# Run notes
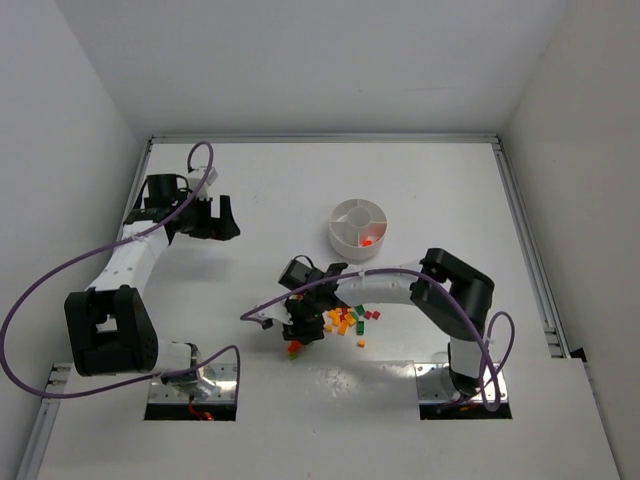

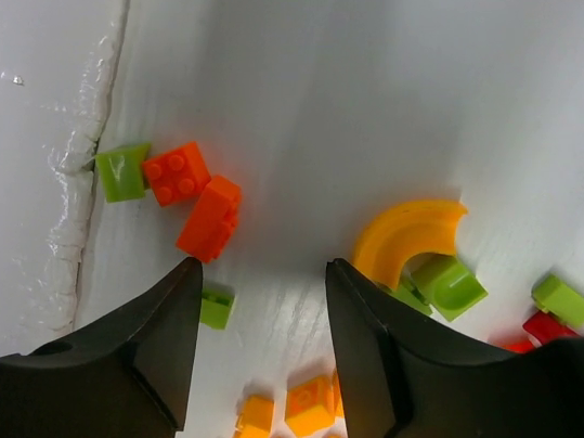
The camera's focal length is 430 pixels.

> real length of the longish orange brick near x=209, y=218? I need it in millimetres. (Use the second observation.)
27 mm.
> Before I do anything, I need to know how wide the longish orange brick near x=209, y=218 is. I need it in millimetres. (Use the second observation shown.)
16 mm.
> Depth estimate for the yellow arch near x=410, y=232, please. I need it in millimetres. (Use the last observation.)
139 mm.
